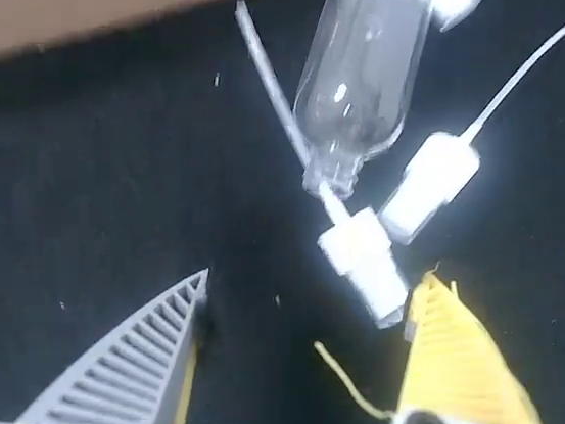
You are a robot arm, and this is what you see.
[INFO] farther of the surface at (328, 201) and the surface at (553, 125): the surface at (553, 125)
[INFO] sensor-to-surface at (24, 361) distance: 160 millimeters
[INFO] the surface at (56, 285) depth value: 167 millimeters
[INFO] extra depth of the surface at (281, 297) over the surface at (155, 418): 96 millimeters
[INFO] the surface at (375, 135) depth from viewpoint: 166 millimeters
